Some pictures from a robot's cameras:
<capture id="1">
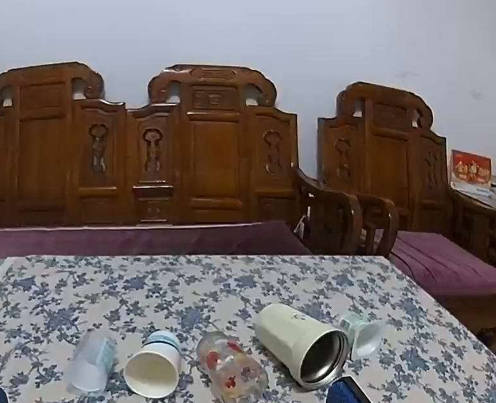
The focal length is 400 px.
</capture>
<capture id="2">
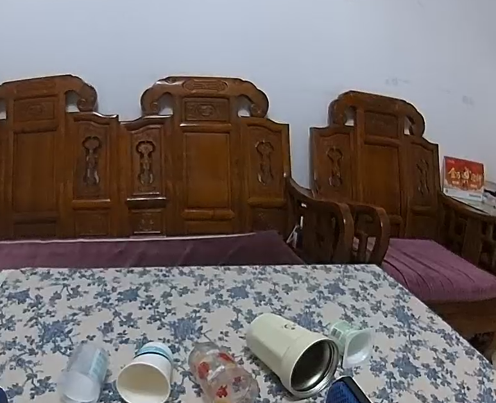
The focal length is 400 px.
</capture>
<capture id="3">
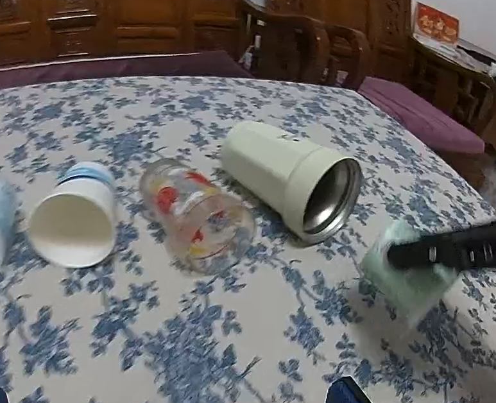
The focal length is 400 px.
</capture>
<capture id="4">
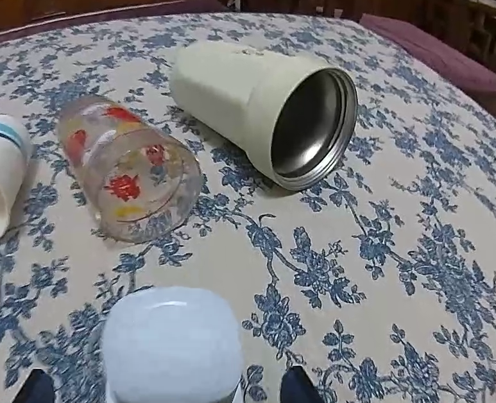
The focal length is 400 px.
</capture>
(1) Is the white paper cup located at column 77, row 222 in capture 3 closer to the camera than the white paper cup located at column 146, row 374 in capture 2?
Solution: Yes
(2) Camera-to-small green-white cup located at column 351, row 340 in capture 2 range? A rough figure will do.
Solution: 0.60 m
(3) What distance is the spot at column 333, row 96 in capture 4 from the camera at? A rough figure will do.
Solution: 0.28 m
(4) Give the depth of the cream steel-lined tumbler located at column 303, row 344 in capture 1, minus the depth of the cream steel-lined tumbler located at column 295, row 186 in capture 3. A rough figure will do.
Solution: 0.14 m
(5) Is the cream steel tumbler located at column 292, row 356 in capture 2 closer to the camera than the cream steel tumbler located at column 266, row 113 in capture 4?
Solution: No
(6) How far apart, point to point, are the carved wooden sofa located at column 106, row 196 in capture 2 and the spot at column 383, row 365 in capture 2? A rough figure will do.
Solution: 1.26 m
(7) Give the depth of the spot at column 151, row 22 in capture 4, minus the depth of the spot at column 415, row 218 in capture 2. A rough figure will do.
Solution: -1.19 m
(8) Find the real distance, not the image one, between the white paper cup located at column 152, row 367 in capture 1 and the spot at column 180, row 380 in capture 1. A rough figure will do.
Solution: 0.07 m
